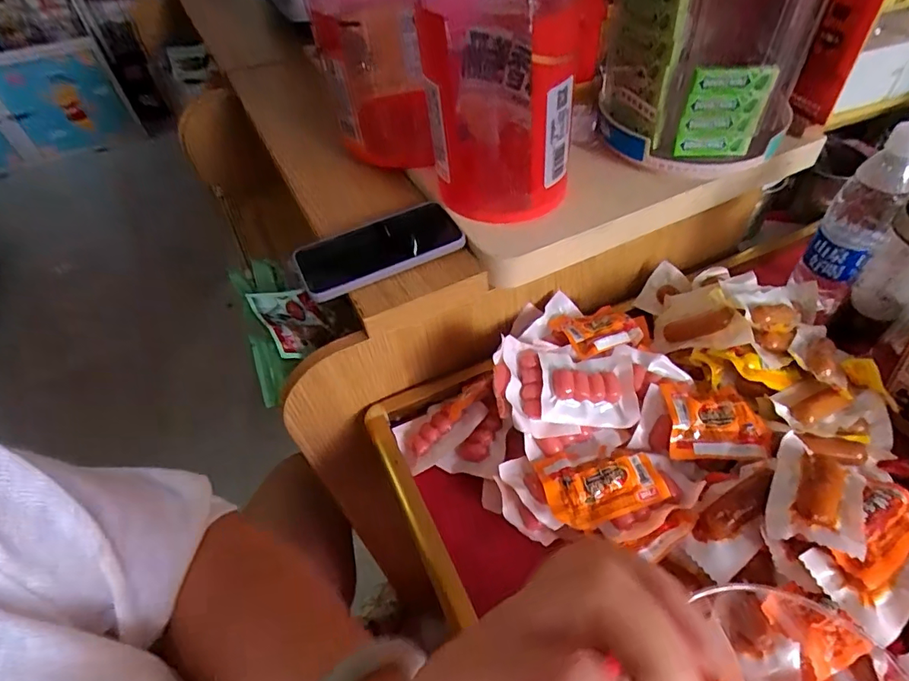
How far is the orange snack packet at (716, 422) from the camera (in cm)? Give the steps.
Opposite edges: (669, 432), (773, 432)
Physical span ≈ 8.9 cm
Apparent span = 773 - 669 = 104 px
Focal length ≈ 500 px
Depth = focal length × physical span / apparent span = 500 × 8.9 / 104 = 42.8 cm
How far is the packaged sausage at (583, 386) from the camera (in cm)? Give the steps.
Opposite edges: (541, 398), (638, 398)
Physical span ≈ 8.7 cm
Apparent span = 638 - 541 = 97 px
Depth = focal length × physical span / apparent span = 500 × 8.7 / 97 = 44.8 cm
